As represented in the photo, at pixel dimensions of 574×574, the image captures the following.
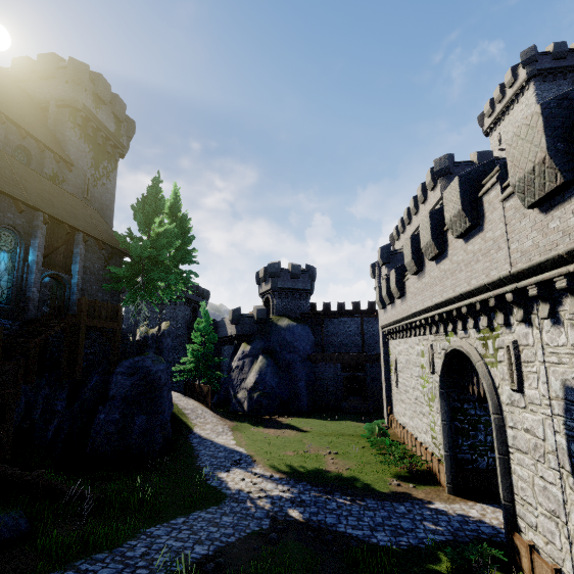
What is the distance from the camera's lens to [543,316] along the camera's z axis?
832 cm

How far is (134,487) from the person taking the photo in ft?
47.3

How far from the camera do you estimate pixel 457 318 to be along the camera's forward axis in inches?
525

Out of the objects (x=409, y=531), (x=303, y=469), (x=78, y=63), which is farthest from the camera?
(x=78, y=63)

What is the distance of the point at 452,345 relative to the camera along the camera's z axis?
13.8m

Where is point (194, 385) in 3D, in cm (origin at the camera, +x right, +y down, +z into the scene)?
(-967, 1031, 3341)

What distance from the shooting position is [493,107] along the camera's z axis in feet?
147

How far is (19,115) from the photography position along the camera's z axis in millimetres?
20348

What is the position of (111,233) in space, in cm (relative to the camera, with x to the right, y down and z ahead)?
(-1338, -405, 2457)

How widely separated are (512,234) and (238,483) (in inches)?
607

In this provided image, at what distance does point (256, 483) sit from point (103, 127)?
2938cm

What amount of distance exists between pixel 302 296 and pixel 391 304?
64.9 feet

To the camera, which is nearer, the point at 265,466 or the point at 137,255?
the point at 265,466

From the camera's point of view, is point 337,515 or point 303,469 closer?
point 337,515

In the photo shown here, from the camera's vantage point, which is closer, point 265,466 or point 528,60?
point 265,466

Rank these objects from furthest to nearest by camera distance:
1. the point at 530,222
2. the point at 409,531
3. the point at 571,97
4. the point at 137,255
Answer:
the point at 137,255 → the point at 409,531 → the point at 530,222 → the point at 571,97

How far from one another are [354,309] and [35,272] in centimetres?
3629

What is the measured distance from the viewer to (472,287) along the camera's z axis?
11258mm

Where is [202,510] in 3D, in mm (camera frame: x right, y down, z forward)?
(-3373, 8916, 12657)

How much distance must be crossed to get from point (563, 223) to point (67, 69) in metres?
31.4

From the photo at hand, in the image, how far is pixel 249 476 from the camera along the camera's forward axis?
16591 mm

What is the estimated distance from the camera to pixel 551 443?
8371mm

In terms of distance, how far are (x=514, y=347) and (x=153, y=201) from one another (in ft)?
74.2
